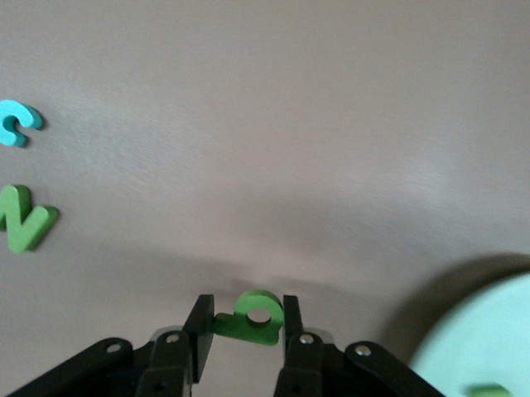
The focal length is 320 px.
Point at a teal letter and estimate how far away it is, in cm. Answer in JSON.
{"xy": [8, 109], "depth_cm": 17.7}
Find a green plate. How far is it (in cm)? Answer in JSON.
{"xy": [488, 339], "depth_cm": 20.5}
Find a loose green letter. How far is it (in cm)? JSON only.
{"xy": [25, 217], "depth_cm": 18.4}
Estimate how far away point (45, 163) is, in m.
0.19
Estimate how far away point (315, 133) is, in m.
0.20
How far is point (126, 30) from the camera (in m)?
0.18
